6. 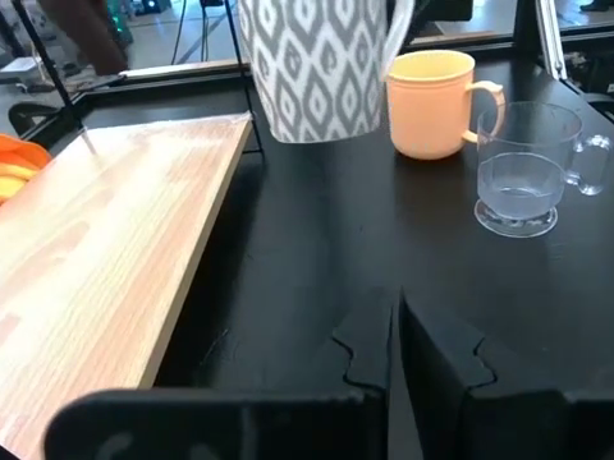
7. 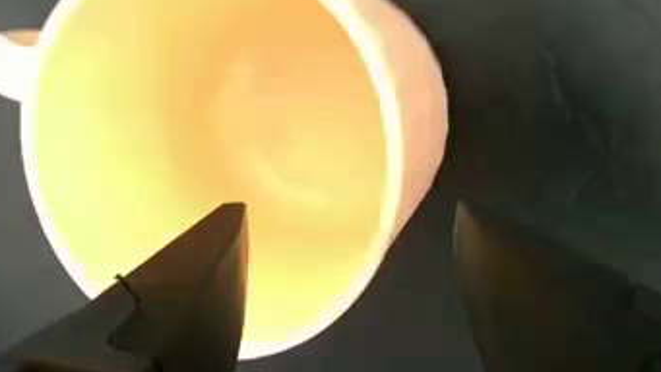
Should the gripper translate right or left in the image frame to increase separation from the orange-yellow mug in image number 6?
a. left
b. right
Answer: a.
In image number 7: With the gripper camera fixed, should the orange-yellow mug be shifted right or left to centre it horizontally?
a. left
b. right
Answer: b.
